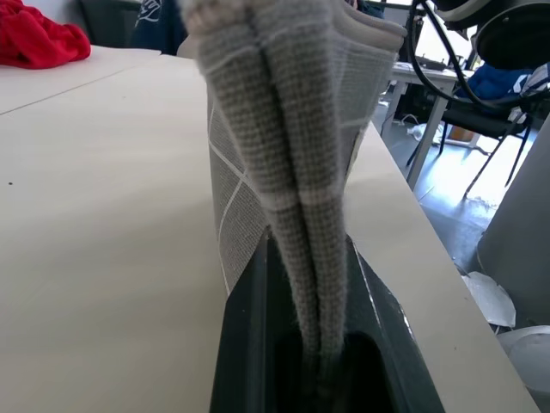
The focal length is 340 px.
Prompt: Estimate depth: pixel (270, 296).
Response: 6.3 cm

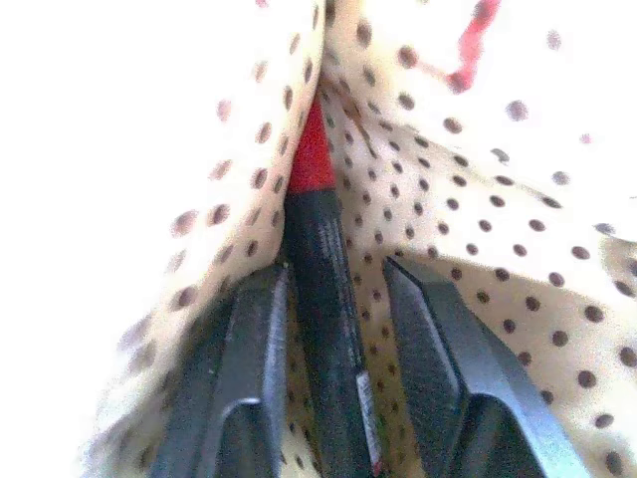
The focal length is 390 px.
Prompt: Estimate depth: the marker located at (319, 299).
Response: 9.6 cm

